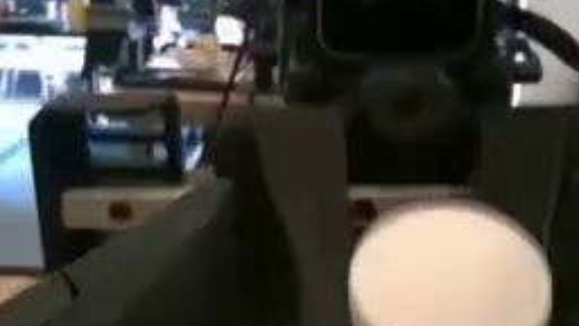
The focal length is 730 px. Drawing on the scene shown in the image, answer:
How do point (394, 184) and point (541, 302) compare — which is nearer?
point (541, 302)

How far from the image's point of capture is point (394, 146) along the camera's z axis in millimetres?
187

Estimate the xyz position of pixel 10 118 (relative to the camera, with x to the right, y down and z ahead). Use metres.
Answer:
(-1.668, -0.275, 4.490)

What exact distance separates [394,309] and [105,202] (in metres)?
0.109

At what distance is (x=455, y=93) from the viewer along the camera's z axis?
0.186 metres

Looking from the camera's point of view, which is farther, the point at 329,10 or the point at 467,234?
the point at 329,10

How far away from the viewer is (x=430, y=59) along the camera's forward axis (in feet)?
0.635

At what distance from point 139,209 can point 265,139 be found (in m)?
0.044

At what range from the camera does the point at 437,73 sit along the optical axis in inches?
7.42

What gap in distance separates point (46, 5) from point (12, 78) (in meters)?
0.488

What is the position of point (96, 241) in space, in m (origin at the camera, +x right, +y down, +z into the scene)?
(-0.048, 0.019, 0.188)

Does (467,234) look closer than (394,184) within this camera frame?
Yes

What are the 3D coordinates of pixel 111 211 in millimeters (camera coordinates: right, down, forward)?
(-44, 12, 187)

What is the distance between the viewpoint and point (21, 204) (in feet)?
11.079

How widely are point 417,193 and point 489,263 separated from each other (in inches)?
3.49

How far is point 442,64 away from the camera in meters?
0.192

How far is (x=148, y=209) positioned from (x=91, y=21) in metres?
3.906

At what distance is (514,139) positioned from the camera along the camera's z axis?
16.0cm

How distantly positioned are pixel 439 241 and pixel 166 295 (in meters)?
0.040

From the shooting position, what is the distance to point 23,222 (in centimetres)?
317.4

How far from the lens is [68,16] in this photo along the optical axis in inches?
164.69
